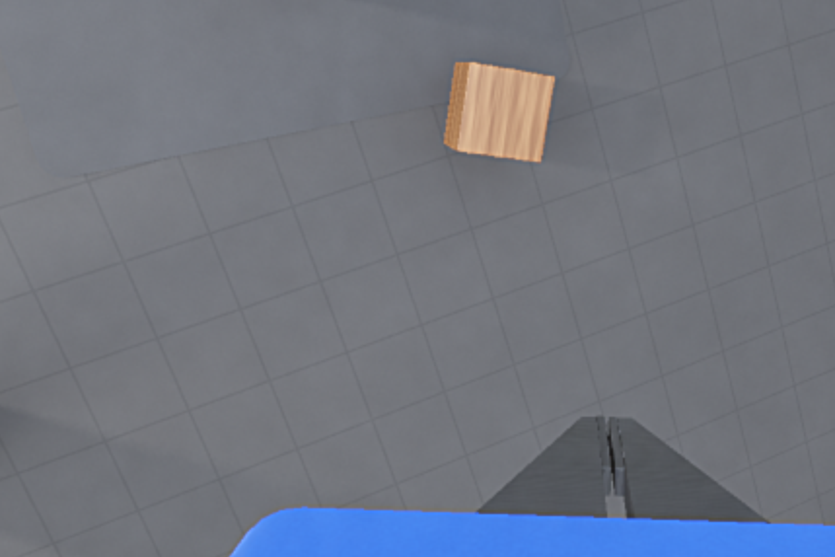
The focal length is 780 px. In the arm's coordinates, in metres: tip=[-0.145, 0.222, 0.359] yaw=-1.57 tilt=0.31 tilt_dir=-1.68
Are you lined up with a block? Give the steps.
Block: pixel (499, 111)
Going straight down, the gripper lands at: (414, 188)
Gap right in the image ≈ 0.043 m
Gap up in the image ≈ 0.052 m
Image right, in the arm's axes = (cos(yaw), sin(yaw)) = (cos(-1.57), sin(-1.57)) = (0.001, -1.000)
Image up, in the arm's axes = (-sin(yaw), cos(yaw)) = (1.000, 0.001)
Move = gap right × image right + gap up × image up = 0.043 × (0.001, -1.000) + 0.052 × (1.000, 0.001) = (0.052, -0.043) m
Goal = tip + move = (-0.145, 0.222) + (0.052, -0.043) = (-0.093, 0.179) m
Distance to move = √(0.052² + (-0.043)²) = 0.067 m
Lined up (within 0.02 m)? 0.067 ≥ 0.02, so no
